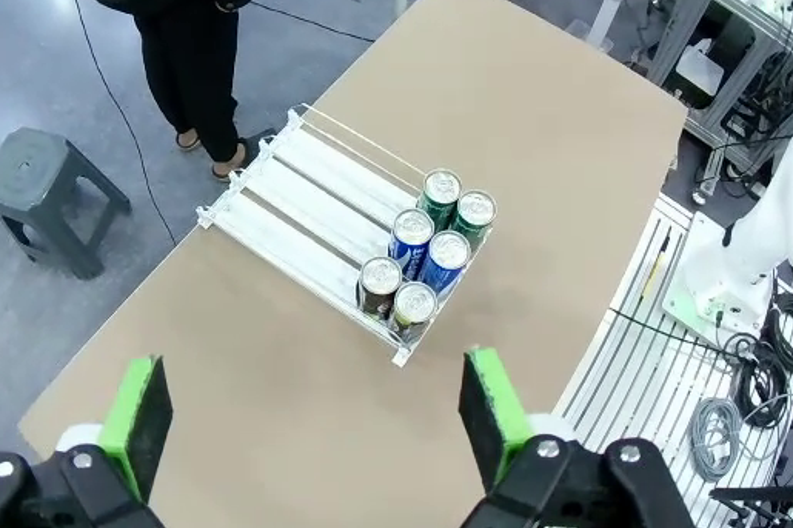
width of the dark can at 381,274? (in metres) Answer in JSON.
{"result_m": 0.047}

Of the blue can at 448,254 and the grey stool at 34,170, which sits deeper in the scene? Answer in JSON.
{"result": "grey stool"}

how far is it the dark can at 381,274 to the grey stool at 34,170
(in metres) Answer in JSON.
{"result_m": 1.217}

